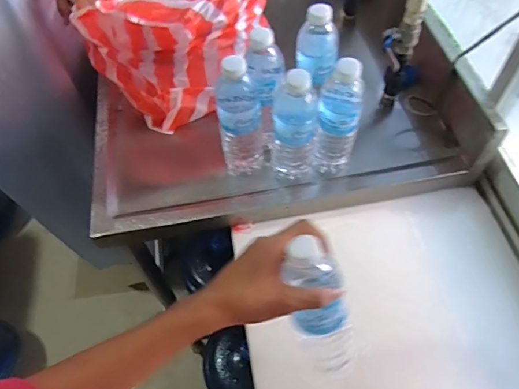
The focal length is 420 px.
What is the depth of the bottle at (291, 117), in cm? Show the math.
Endpoints: (295, 68), (294, 179)
Real size: about 16.1 cm
Size in the image = sqrt((295 - 294)^2 + (179 - 68)^2) = 111 px
Distance from the camera = focal length * real size / size in the image = 420 * 16.1 / 111 = 60.9 cm
